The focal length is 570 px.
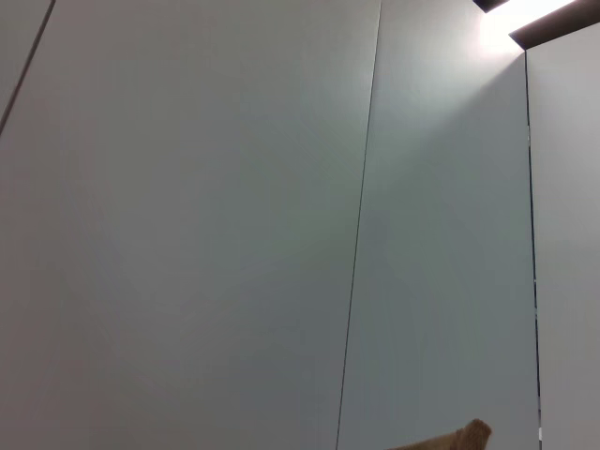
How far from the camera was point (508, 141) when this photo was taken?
1026mm

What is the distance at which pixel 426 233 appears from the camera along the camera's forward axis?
0.80m

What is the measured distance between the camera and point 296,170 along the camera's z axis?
2.127 ft

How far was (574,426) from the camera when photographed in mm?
826

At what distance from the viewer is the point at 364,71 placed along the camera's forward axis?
30.31 inches

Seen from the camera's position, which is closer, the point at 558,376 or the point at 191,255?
the point at 191,255

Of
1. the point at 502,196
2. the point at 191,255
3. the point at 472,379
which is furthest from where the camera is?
the point at 502,196

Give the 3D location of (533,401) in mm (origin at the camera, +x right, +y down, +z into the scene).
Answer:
(361, 262, 868)

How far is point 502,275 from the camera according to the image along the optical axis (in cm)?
90.3

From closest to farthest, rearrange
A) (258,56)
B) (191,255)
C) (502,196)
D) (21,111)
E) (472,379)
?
(21,111) < (191,255) < (258,56) < (472,379) < (502,196)

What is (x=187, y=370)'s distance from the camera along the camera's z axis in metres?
0.51

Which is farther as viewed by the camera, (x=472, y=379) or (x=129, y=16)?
(x=472, y=379)

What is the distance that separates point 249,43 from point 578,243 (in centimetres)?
63.2

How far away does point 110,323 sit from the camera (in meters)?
0.47

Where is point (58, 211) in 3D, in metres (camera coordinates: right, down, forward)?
(-0.188, -0.013, 0.461)

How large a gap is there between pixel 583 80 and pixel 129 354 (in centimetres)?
95.0

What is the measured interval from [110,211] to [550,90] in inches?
35.88

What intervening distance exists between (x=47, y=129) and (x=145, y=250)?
0.417 ft

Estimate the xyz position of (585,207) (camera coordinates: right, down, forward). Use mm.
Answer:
(479, -33, 948)

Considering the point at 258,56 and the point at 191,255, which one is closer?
the point at 191,255

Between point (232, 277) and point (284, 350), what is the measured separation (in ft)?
0.31

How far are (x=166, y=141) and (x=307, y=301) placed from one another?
0.746 ft

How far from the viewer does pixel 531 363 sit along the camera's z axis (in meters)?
0.89
